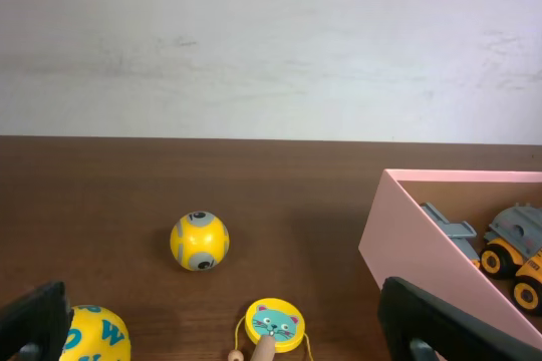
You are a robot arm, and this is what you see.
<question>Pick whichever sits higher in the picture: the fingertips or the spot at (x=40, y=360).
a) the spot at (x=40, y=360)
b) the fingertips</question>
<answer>b</answer>
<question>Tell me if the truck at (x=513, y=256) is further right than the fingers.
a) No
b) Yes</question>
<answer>b</answer>
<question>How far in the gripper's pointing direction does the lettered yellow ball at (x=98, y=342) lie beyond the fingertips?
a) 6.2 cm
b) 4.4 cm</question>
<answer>a</answer>
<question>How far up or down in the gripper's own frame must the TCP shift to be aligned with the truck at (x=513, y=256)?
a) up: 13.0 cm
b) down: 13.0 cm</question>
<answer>b</answer>
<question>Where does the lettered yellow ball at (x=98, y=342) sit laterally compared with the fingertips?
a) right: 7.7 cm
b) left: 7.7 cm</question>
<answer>b</answer>
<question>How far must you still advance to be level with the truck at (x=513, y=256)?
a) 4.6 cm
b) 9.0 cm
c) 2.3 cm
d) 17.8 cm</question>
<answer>d</answer>
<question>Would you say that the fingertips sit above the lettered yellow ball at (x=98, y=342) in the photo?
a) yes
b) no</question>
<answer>a</answer>
